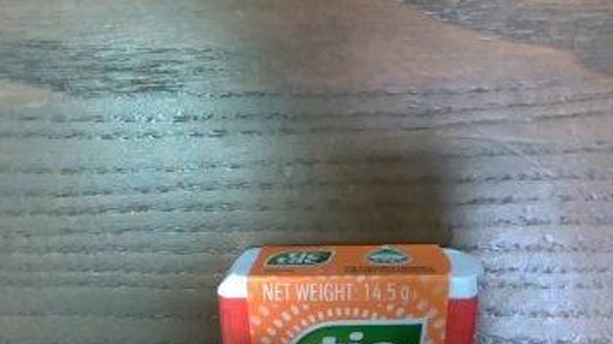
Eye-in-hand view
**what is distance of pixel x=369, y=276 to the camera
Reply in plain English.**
The distance between the lens and pixel x=369, y=276 is 77 mm.

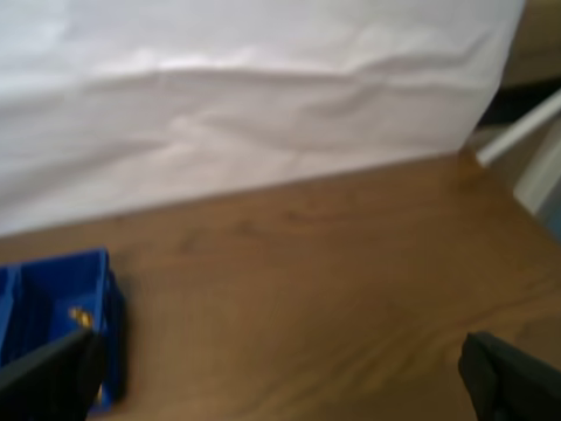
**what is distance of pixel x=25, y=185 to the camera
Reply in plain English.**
The distance between the lens and pixel x=25, y=185 is 510 mm.

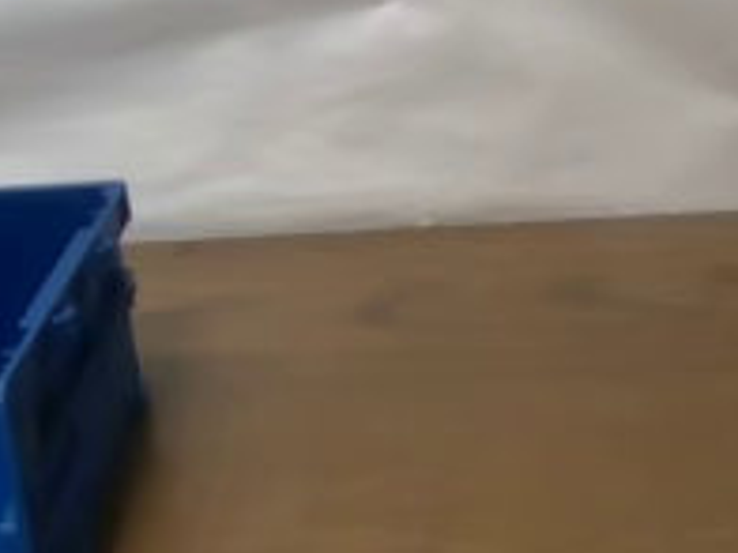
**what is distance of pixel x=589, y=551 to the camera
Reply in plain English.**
The distance between the lens and pixel x=589, y=551 is 387 mm.

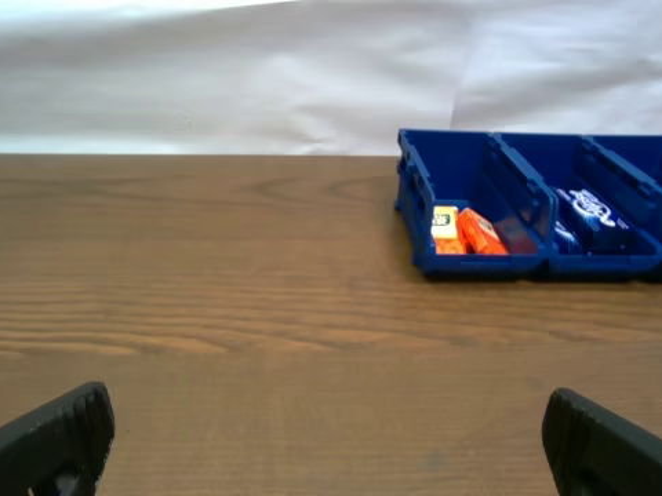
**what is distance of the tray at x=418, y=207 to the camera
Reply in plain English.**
The distance between the lens and the tray at x=418, y=207 is 395 mm.

